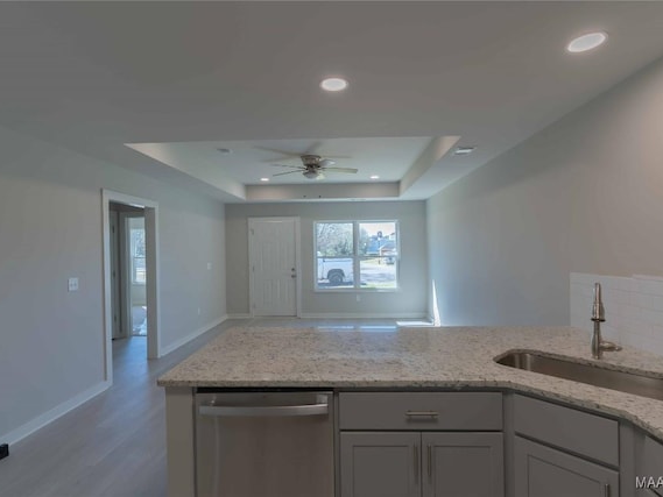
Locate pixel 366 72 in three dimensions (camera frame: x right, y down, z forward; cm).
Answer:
(18, -92, 181)

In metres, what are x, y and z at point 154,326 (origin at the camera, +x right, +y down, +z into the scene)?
(-2.30, 1.01, 4.57)

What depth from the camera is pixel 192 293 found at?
5622 millimetres

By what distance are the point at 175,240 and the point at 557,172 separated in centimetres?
469

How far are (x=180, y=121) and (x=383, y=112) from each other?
144cm

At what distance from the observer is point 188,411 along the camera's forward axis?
4.78 feet

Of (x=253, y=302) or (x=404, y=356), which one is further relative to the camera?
(x=253, y=302)

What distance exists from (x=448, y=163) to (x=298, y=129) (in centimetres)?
189

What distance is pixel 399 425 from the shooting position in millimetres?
1413

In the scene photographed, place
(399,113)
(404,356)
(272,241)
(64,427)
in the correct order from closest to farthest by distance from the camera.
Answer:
(404,356) < (399,113) < (64,427) < (272,241)

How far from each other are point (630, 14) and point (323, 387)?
6.33 ft

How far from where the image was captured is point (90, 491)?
2069 mm

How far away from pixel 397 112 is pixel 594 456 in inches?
81.1

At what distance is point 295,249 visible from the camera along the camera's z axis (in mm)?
7015

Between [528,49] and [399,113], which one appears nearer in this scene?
[528,49]

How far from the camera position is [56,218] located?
303 cm

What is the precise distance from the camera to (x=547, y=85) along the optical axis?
1.95m

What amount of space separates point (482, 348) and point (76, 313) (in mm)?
3457

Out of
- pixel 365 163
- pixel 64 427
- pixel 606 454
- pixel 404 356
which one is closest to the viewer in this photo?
pixel 606 454

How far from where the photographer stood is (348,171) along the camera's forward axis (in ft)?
15.1

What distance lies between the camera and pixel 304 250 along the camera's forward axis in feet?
23.0

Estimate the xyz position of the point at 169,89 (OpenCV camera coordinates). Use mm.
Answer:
(-917, -906, 1992)

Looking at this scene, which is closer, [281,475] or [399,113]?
[281,475]
